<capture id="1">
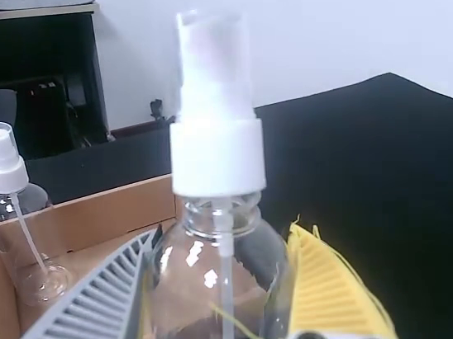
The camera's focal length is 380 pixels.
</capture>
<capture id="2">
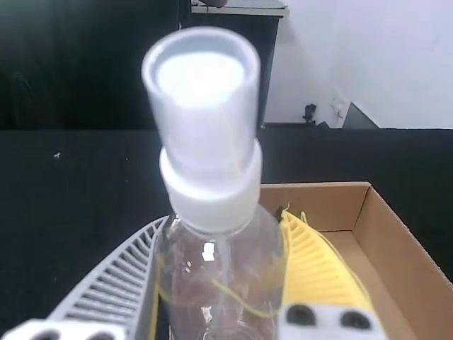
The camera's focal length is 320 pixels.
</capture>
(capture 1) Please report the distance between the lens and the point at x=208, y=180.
0.096m.
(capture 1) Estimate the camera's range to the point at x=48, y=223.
0.269m.
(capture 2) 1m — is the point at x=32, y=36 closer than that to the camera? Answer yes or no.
Yes.
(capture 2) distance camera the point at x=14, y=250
0.262m.
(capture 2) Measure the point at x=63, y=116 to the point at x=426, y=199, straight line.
0.517m.
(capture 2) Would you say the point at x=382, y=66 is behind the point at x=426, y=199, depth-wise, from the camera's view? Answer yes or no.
Yes.
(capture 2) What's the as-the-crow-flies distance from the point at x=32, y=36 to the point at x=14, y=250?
0.318m.
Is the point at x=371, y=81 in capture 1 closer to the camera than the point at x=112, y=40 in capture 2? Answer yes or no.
No.
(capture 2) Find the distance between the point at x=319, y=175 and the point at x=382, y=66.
0.863m.
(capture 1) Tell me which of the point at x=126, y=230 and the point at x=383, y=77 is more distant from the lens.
The point at x=383, y=77.
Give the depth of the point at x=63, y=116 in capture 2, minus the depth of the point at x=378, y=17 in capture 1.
-0.191m.
